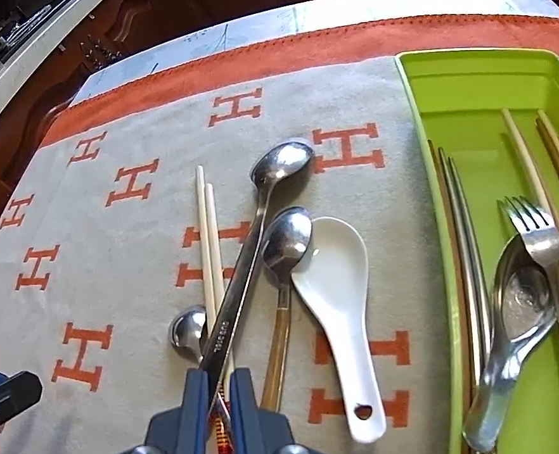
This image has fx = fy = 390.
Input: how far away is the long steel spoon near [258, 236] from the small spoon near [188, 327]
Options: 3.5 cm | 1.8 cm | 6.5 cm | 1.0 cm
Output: 6.5 cm
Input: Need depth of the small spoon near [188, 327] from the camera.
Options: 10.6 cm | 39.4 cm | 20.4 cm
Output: 20.4 cm
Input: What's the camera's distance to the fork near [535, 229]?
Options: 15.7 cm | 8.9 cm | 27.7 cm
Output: 15.7 cm
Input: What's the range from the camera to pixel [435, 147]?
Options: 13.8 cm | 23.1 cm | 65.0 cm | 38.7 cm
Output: 23.1 cm
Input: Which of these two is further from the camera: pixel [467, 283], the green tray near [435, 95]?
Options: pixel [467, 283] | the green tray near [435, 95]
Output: the green tray near [435, 95]
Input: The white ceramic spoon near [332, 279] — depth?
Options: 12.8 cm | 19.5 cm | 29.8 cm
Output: 19.5 cm
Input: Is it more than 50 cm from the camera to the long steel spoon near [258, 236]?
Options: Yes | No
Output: No
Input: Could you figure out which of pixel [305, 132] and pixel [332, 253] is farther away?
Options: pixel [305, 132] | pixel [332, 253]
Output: pixel [305, 132]
